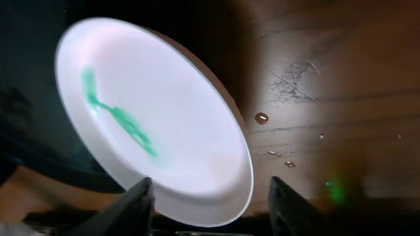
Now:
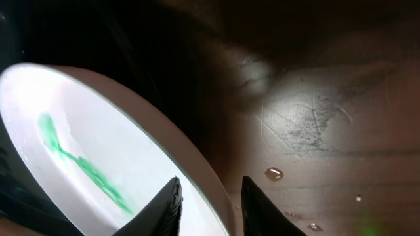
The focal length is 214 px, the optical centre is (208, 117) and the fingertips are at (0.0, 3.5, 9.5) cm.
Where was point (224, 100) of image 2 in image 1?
[228, 56]
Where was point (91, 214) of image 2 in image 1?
[116, 160]
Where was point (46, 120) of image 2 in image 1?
[87, 74]
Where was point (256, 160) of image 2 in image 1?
[249, 107]
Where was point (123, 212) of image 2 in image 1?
[148, 155]
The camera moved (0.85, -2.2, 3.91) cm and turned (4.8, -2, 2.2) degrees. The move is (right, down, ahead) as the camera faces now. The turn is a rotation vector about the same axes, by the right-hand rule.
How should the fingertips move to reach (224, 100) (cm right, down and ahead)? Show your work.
Same point in image 1: (228, 56)
Lens distortion: small
Corrected for the turn = (228, 56) rotated by (-4.8, 2, -2.2) degrees = (233, 74)
Parallax in y = 74 - 100 = -26 px
Pixels from centre = 74 - 117 = -43 px
Depth = (focal length * move down - pixels from centre * move ahead) / parallax = (214 * (-2.2) - (-43) * 3.91) / (-26) = (-470.8 - (-168.13)) / (-26) = -302.67 / (-26) = 11.6 cm
Right of the camera = (x - centre x) * depth / focal length = (224 - 208) * 11.6 / 214 = 0.9 cm
Down from the camera = (y - centre y) * depth / focal length = (100 - 117) * 11.6 / 214 = -0.9 cm
Offset = (right, down, depth) - fingertips = (0.9, -0.9, 11.6) - (0.0, 3.5, 9.5) = (0.9, -4.4, 2.1) cm
Between the fingers? no
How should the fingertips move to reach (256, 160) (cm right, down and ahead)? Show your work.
Same point in image 1: (249, 107)
Lens distortion: small
Corrected for the turn = (249, 107) rotated by (-4.8, 2, -2.2) degrees = (257, 123)
Parallax in y = 123 - 160 = -37 px
Pixels from centre = 123 - 117 = 6 px
Depth = (focal length * move down - pixels from centre * move ahead) / parallax = (214 * (-2.2) - 6 * 3.91) / (-37) = (-470.8 - 23.46) / (-37) = -494.26 / (-37) = 13.4 cm
Right of the camera = (x - centre x) * depth / focal length = (256 - 208) * 13.4 / 214 = 3.0 cm
Down from the camera = (y - centre y) * depth / focal length = (160 - 117) * 13.4 / 214 = 2.7 cm
Offset = (right, down, depth) - fingertips = (3.0, 2.7, 13.4) - (0.0, 3.5, 9.5) = (3.0, -0.8, 3.9) cm
Between the fingers? no
